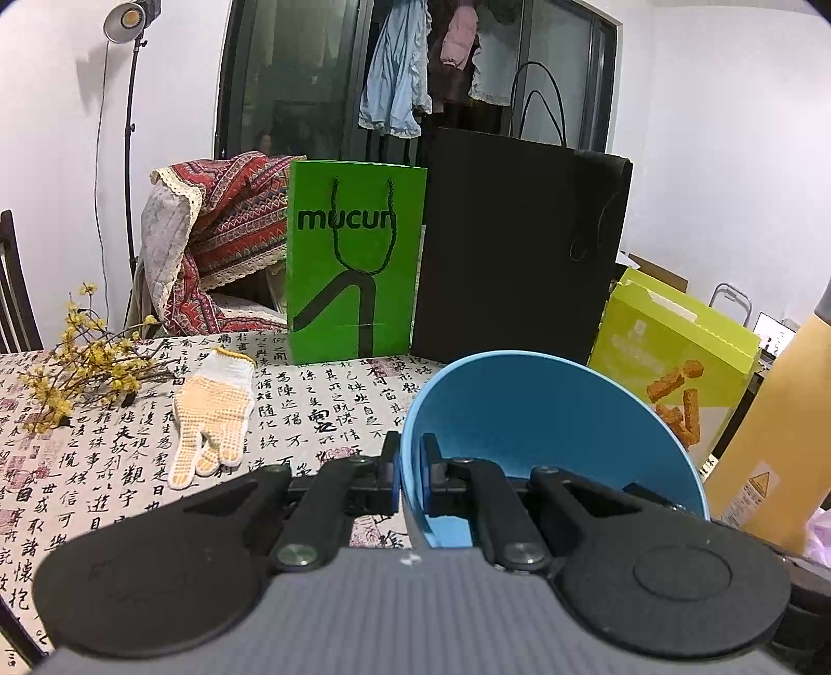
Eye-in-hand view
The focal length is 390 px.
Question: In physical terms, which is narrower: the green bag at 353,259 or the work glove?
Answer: The work glove

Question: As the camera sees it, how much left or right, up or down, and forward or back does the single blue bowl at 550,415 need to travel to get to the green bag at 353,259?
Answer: 158 mm to the left, 154 mm up, 290 mm forward

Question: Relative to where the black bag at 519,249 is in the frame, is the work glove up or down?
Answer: Down

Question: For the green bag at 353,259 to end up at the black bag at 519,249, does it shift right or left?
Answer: Right

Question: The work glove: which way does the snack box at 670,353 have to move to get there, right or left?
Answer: Left

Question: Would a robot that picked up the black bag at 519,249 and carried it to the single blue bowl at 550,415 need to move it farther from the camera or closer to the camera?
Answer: Closer

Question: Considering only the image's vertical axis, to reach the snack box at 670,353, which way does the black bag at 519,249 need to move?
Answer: Down

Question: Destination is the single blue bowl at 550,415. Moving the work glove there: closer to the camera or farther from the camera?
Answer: Closer

